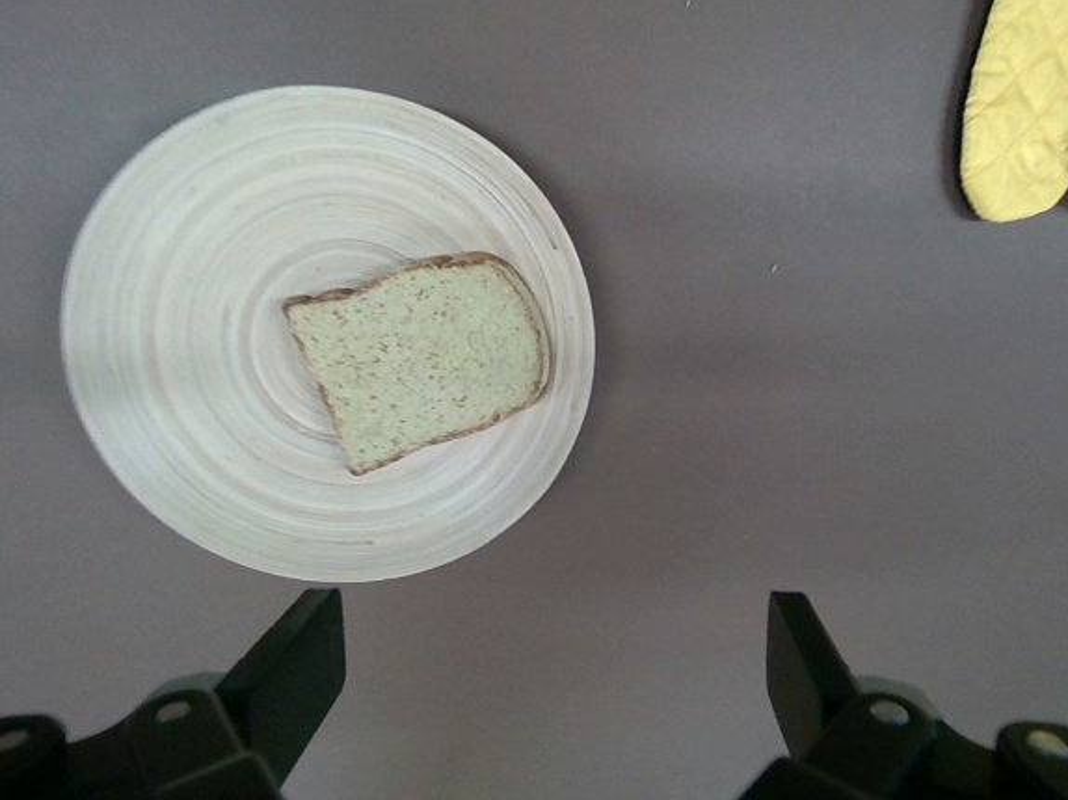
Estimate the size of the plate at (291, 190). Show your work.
True span ≈ 31.2 cm
Edge pixels: (64, 296), (591, 372)
Span in the image = sqrt((591 - 64)^2 + (372 - 296)^2) = 532 px
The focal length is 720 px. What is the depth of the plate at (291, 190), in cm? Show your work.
Distance = focal length * true span / span in the image = 720 * 31.2 / 532 = 42.2 cm
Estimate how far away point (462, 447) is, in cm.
47.6
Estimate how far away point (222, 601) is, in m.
0.491
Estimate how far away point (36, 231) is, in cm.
41.7
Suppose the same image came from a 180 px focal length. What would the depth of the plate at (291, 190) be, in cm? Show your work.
Distance = focal length * true span / span in the image = 180 * 31.2 / 532 = 10.6 cm
